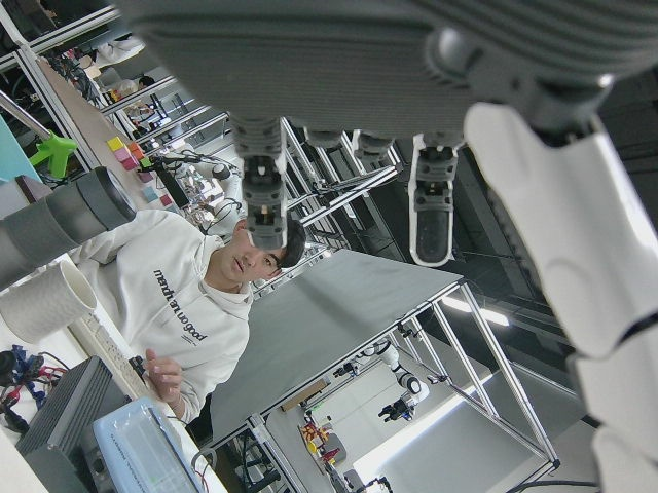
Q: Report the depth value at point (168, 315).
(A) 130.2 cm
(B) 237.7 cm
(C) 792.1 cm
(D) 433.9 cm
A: A
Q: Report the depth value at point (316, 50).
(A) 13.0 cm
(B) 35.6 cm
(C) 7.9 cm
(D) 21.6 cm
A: C
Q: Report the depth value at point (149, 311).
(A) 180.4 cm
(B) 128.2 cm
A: B
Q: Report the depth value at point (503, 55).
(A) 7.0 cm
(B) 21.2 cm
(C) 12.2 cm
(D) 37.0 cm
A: A
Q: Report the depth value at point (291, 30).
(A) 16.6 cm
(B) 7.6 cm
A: B
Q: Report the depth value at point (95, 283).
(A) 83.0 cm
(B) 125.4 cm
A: B
